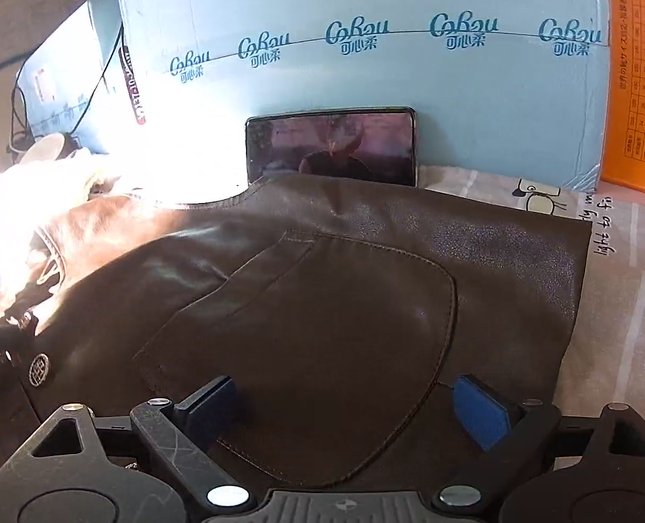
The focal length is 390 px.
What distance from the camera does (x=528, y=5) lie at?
0.216 meters

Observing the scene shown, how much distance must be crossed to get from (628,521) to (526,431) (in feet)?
0.128

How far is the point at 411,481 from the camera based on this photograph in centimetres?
10.8

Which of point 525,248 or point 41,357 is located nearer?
point 525,248

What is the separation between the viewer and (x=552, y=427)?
73 mm

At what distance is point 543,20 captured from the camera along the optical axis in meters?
0.218

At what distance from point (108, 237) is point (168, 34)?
8.19 inches

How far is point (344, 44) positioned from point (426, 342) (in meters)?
0.251

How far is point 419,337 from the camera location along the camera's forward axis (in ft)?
0.484

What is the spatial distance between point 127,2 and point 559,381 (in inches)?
18.88

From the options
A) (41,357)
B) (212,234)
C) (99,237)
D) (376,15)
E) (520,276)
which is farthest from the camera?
(99,237)

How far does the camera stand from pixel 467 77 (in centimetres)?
26.7

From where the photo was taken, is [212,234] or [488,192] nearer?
[212,234]

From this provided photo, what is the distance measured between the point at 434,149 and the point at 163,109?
27.8cm

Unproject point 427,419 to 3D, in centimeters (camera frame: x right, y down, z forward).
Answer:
(3.6, 5.4, 12.4)

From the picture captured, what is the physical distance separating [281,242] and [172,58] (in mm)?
264

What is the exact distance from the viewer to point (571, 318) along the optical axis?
128mm

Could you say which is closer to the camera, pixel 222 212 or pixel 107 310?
pixel 107 310

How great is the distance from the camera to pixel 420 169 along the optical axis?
1.045 ft

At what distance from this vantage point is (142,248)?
0.239 metres

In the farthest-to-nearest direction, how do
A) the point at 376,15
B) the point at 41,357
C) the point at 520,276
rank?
the point at 376,15 → the point at 41,357 → the point at 520,276

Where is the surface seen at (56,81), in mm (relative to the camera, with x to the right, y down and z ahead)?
(-434, -300, 484)

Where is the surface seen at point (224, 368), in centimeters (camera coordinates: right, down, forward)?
(-4.1, 4.3, 15.5)
